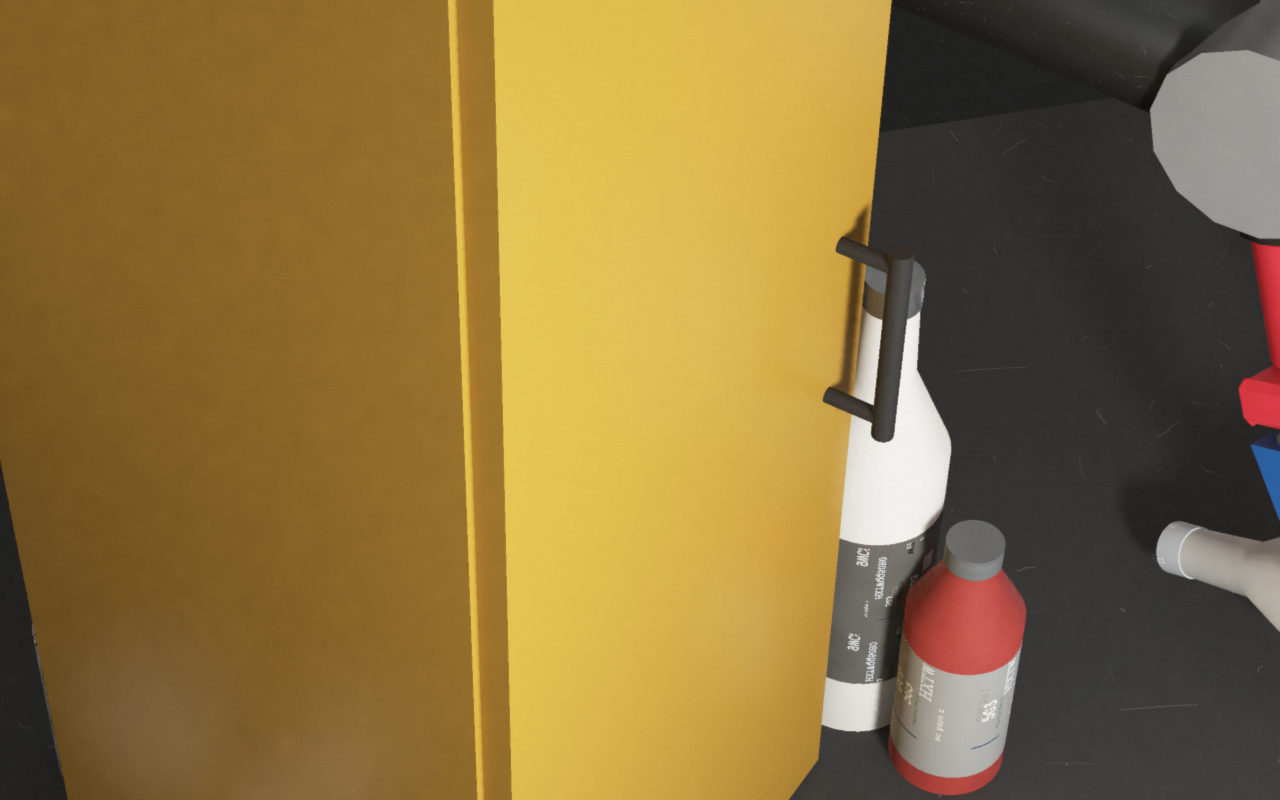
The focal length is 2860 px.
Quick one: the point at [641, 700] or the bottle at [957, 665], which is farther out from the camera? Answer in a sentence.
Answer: It would be the bottle at [957, 665].
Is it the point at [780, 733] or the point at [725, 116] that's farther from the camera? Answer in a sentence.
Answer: I think the point at [780, 733].
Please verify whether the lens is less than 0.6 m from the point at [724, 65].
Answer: No.
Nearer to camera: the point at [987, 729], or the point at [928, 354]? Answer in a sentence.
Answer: The point at [987, 729] is nearer.
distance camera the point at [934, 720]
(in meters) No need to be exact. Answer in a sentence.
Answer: It's 1.5 m away.
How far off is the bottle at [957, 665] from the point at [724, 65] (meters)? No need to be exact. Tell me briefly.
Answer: roughly 0.5 m
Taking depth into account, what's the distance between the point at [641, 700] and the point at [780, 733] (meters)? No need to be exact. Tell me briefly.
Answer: ~0.2 m
